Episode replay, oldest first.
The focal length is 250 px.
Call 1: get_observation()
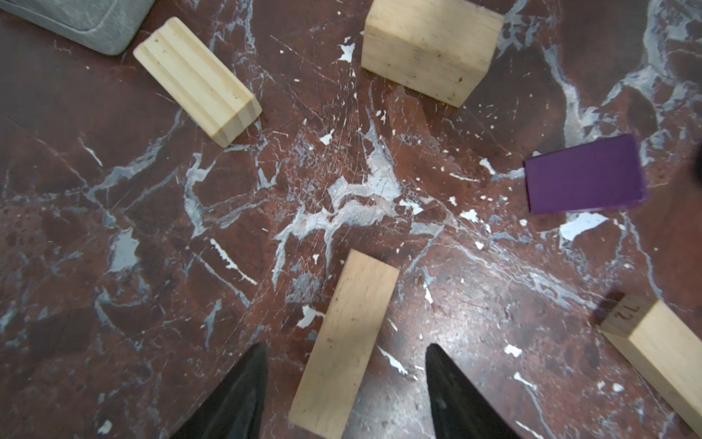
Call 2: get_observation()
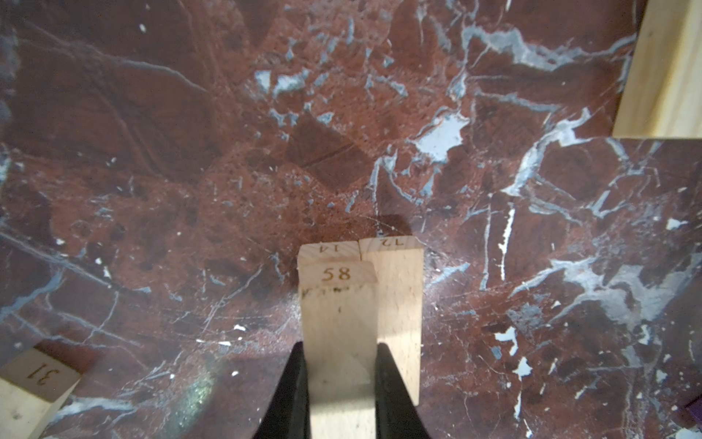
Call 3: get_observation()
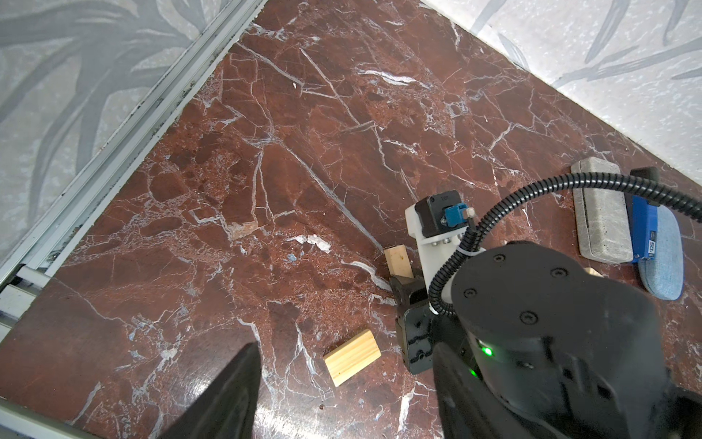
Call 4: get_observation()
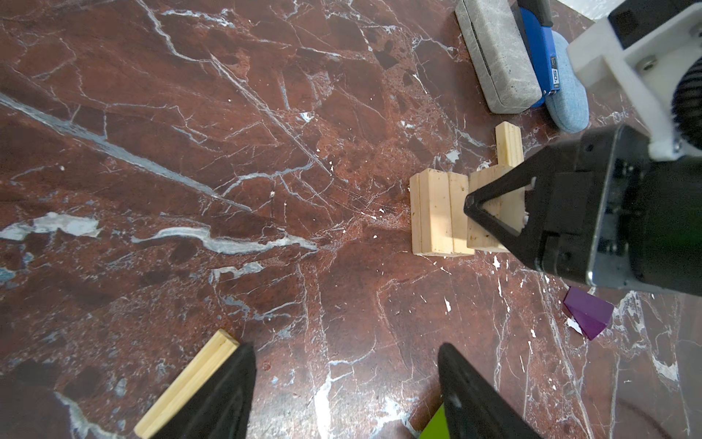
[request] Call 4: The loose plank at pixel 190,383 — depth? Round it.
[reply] Depth: 6 inches.
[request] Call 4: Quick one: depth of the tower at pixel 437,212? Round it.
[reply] About 9 inches from the camera.
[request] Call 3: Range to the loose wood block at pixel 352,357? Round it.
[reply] Roughly 11 inches from the viewpoint.
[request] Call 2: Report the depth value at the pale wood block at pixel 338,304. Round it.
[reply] That's 3 inches.
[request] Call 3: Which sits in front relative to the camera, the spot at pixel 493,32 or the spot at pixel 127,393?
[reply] Should be the spot at pixel 127,393.
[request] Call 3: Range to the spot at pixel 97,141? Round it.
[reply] 12 inches from the camera.
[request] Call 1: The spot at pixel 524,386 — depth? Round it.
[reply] Roughly 5 inches.
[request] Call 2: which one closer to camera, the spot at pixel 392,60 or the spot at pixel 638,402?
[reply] Going with the spot at pixel 392,60.
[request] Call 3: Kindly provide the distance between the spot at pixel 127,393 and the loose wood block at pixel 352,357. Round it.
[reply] roughly 9 inches
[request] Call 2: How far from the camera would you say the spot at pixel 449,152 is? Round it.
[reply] Its depth is about 4 inches.
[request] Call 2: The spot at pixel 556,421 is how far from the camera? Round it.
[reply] The camera is 6 inches from the spot at pixel 556,421.
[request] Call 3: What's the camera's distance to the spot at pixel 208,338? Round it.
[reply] The spot at pixel 208,338 sits about 10 inches away.
